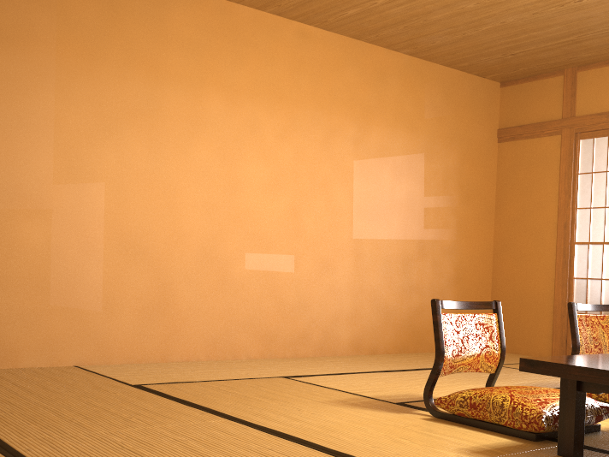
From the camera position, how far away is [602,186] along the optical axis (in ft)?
32.2

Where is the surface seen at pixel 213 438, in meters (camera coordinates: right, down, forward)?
(-0.34, 0.79, 2.81)

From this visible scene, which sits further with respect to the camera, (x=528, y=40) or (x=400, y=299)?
(x=400, y=299)

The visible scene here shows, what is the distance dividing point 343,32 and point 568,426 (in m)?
3.93

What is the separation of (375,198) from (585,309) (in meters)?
2.25

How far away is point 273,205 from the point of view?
5.55 metres

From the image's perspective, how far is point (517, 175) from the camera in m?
6.91

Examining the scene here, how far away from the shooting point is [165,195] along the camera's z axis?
5.03 metres

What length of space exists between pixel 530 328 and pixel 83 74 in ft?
14.1

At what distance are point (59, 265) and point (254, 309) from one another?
1.45 meters

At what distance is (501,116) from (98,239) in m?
4.07

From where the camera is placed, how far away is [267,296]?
5506mm

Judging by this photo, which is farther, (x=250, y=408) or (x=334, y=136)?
(x=334, y=136)

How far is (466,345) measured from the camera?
3.61 metres

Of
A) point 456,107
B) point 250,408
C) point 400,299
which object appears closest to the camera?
point 250,408

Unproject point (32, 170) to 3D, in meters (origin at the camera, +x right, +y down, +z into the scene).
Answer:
(-1.61, -0.34, 4.51)

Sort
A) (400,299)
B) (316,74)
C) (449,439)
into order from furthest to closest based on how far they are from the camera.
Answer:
(400,299)
(316,74)
(449,439)

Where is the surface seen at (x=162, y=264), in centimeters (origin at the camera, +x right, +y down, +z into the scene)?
(-94, 23, 500)

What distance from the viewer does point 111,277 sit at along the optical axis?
4.79 meters

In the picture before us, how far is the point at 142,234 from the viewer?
4.92 meters

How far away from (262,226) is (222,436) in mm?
2740

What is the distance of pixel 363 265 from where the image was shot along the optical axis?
608 cm

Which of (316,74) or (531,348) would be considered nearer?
(316,74)
